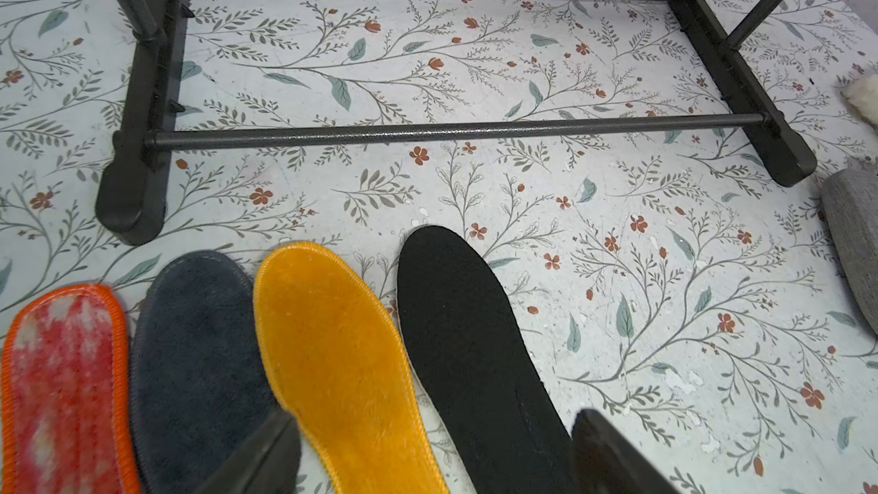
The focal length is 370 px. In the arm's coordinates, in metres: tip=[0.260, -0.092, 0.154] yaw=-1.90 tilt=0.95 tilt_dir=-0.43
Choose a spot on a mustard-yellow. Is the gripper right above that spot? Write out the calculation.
Mustard-yellow: at (344, 368)
Spot straight below the gripper: (411, 426)
Offset right in the picture ≈ -0.042 m
Offset up in the picture ≈ 0.030 m
Picture right, in the arm's axes = (cos(yaw), sin(yaw)) = (cos(-1.90), sin(-1.90)) = (-0.323, -0.946)
Picture up, in the arm's axes = (-sin(yaw), cos(yaw)) = (0.946, -0.323)
Move = offset right × picture right + offset up × picture up = -0.042 × (-0.323, -0.946) + 0.030 × (0.946, -0.323) = (0.042, 0.030) m
Goal = tip + move = (0.260, -0.092) + (0.042, 0.030) = (0.302, -0.062) m
Length of the move = √(0.042² + 0.030²) = 0.052 m
Lined up (within 0.02 m)? 0.052 ≥ 0.02, so no
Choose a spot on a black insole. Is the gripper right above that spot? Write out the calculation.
Black insole: at (475, 351)
Spot straight below the gripper: (411, 426)
Offset right in the picture ≈ 0.041 m
Offset up in the picture ≈ 0.041 m
Picture right, in the arm's axes = (cos(yaw), sin(yaw)) = (cos(-1.90), sin(-1.90)) = (-0.323, -0.946)
Picture up, in the arm's axes = (-sin(yaw), cos(yaw)) = (0.946, -0.323)
Move = offset right × picture right + offset up × picture up = 0.041 × (-0.323, -0.946) + 0.041 × (0.946, -0.323) = (0.026, -0.052) m
Goal = tip + move = (0.260, -0.092) + (0.026, -0.052) = (0.286, -0.144) m
Length of the move = √(0.026² + (-0.052)²) = 0.058 m
Lined up (within 0.02 m)? 0.058 ≥ 0.02, so no
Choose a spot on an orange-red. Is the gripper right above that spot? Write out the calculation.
Orange-red: at (62, 409)
Spot straight below the gripper: (411, 426)
Offset right in the picture ≈ -0.186 m
Offset up in the picture ≈ 0.007 m
Picture right, in the arm's axes = (cos(yaw), sin(yaw)) = (cos(-1.90), sin(-1.90)) = (-0.323, -0.946)
Picture up, in the arm's axes = (-sin(yaw), cos(yaw)) = (0.946, -0.323)
Move = offset right × picture right + offset up × picture up = -0.186 × (-0.323, -0.946) + 0.007 × (0.946, -0.323) = (0.067, 0.174) m
Goal = tip + move = (0.260, -0.092) + (0.067, 0.174) = (0.327, 0.082) m
Length of the move = √(0.067² + 0.174²) = 0.186 m
Lined up (within 0.02 m)? 0.186 ≥ 0.02, so no
